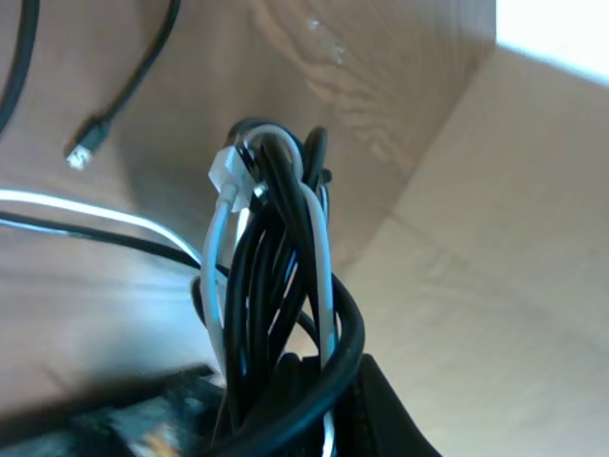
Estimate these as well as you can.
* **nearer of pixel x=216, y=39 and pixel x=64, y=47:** pixel x=64, y=47
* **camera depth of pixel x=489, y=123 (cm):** 80
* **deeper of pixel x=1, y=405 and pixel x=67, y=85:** pixel x=1, y=405
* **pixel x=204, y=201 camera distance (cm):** 40
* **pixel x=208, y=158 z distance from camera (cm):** 37
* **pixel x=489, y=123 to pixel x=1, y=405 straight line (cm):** 84
